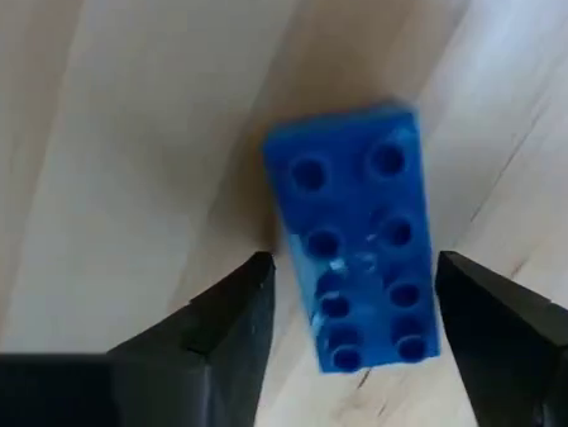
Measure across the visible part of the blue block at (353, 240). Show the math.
True size ~ 3.2 cm
Edges: (291, 251), (426, 228)
Size in pixels = sqrt((426 - 291)**2 + (251 - 228)**2) = 137 px
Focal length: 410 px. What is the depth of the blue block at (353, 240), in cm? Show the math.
Depth = focal length * true size / size in pixels = 410 * 3.2 / 137 = 9.6 cm
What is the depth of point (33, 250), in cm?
11.2
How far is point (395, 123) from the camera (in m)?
0.086
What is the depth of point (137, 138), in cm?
10.2
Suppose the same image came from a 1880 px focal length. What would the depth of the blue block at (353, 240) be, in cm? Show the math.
Depth = focal length * true size / size in pixels = 1880 * 3.2 / 137 = 43.9 cm
